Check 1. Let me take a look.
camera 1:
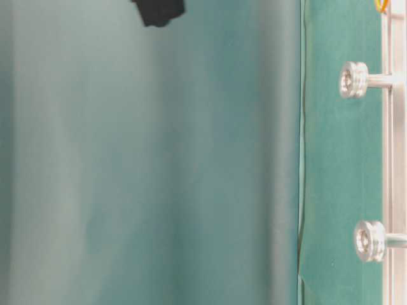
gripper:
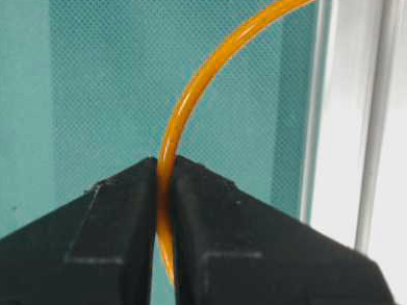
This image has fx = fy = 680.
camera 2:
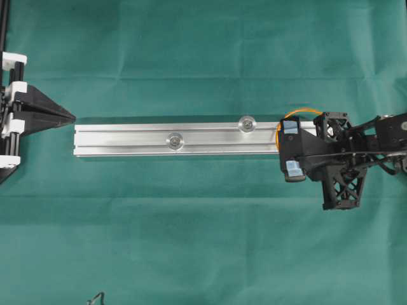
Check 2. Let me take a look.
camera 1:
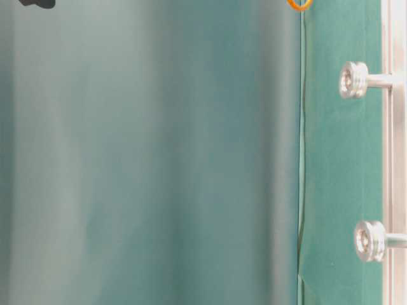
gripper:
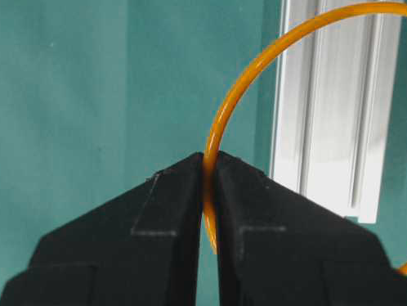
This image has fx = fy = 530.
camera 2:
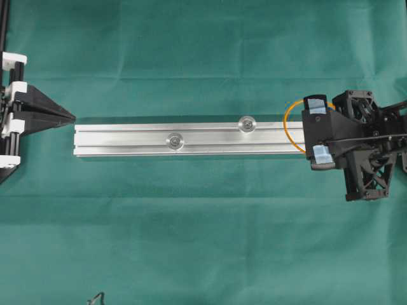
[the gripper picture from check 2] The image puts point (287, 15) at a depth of 10.7 inches.
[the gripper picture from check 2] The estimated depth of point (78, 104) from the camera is 12.7 inches.
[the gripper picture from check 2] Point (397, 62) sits 12.2 inches from the camera.
